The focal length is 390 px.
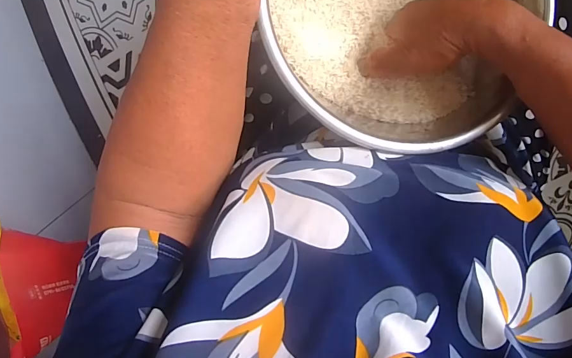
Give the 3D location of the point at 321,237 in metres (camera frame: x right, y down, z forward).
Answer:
(0.020, 0.034, 0.224)

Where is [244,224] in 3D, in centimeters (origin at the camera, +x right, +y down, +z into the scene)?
(-2.4, 2.7, 22.8)

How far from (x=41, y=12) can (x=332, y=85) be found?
34.85 inches

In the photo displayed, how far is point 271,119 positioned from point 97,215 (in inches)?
7.94

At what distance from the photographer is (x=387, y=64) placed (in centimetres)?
29.7

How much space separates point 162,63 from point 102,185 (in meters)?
0.10

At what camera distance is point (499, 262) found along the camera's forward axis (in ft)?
0.68

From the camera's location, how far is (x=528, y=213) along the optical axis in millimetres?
222

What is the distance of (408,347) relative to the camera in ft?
0.61

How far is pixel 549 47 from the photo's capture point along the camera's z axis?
203mm

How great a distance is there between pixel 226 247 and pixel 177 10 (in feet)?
0.44

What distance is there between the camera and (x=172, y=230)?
0.834ft

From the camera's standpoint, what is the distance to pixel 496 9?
219 mm

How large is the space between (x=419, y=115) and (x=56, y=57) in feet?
3.05

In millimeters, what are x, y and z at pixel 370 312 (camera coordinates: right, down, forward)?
(46, 75, 207)

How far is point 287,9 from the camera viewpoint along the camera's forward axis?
0.31 m

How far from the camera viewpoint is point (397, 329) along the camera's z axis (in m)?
0.20
